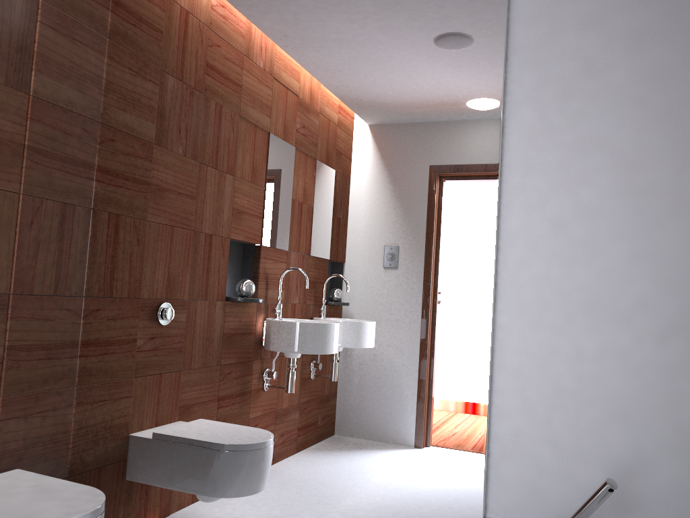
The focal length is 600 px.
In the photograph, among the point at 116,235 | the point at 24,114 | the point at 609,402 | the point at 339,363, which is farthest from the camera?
the point at 116,235

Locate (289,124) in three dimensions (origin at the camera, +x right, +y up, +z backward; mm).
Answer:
(-176, 425, -1891)

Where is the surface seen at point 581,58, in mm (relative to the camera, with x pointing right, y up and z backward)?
(635, 537, -1601)

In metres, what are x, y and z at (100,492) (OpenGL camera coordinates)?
(-0.67, -0.64, -1.64)

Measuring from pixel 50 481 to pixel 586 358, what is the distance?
4.95ft

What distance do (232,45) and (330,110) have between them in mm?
445

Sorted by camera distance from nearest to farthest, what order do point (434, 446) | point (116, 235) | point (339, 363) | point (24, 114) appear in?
point (434, 446) < point (339, 363) < point (24, 114) < point (116, 235)

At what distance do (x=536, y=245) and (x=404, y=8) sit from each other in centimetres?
80

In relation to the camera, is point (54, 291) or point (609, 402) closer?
point (609, 402)

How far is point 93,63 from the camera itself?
2.14 meters

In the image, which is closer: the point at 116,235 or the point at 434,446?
the point at 434,446

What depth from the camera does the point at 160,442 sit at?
1.97 m

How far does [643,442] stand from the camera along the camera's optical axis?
1471mm

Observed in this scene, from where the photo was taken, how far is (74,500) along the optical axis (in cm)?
156

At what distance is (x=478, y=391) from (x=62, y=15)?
1.81 metres

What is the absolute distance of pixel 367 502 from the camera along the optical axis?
169 centimetres

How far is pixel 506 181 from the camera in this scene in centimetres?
165

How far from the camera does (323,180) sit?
1831 mm

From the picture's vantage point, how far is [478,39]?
5.54 feet

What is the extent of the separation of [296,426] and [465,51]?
47.3 inches

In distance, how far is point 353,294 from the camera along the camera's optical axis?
176 cm

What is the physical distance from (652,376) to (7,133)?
1.96 meters

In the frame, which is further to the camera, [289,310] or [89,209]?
[89,209]
